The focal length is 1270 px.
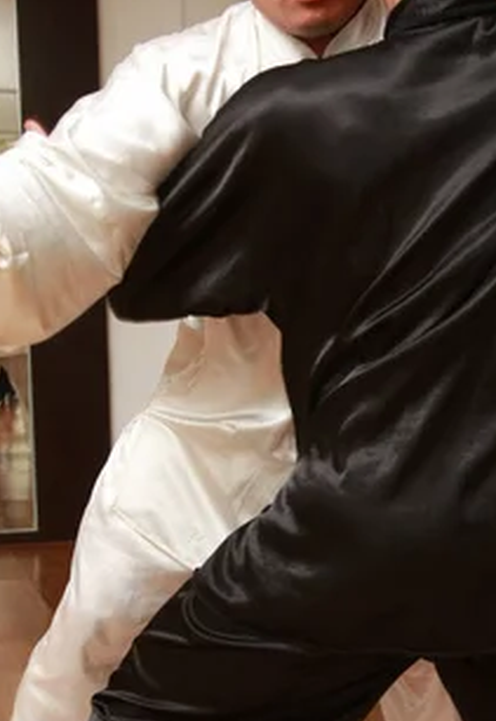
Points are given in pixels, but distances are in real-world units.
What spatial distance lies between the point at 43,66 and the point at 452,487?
3.91 m

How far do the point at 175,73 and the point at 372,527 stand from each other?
0.58m

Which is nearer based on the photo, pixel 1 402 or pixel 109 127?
pixel 109 127

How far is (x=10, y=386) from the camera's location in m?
4.93

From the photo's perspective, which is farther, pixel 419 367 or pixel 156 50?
pixel 156 50

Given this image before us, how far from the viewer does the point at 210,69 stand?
1.51 meters

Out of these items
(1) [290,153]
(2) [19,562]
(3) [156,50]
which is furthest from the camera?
(2) [19,562]

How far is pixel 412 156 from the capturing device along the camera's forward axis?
1236 mm

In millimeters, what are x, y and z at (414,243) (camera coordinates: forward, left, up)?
(1243, -162, 114)

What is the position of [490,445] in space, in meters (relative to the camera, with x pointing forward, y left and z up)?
(1.27, -0.24, -0.09)

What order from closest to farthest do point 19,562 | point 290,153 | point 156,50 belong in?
point 290,153 → point 156,50 → point 19,562

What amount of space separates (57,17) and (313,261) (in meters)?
3.84

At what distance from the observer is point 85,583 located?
1.64 m

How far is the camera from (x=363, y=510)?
4.20 ft

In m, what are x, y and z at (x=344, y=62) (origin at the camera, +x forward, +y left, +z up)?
(1.25, -0.09, 0.29)

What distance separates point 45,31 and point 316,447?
3.85m

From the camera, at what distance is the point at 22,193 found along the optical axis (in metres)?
1.31

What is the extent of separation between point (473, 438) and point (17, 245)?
19.5 inches

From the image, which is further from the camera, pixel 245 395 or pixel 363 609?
pixel 245 395

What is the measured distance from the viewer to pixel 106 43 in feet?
16.3

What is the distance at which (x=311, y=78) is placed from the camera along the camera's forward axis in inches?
49.0

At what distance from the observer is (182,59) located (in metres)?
1.51

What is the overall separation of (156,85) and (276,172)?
0.87 feet
